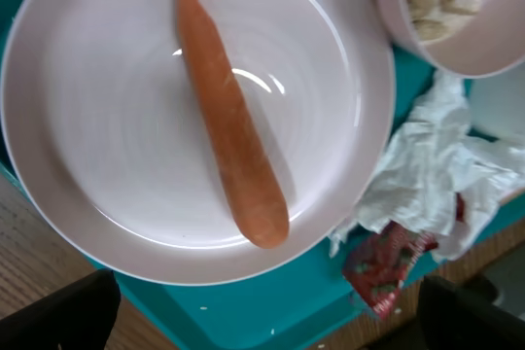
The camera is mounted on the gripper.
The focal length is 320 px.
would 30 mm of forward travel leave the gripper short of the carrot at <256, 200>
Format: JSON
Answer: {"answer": true}
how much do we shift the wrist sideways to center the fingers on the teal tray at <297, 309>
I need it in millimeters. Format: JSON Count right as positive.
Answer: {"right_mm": 25}
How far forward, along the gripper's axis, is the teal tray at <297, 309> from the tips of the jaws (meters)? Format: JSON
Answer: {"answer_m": 0.12}
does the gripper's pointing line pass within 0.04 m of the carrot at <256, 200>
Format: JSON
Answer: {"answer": true}
